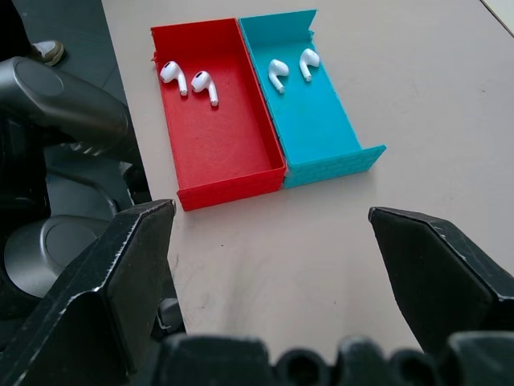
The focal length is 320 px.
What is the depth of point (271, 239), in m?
0.222
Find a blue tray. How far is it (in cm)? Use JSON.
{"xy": [322, 148], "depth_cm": 25.1}
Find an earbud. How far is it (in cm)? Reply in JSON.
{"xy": [309, 58], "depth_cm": 28.0}
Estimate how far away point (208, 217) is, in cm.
22.6
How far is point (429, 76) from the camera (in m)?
0.296
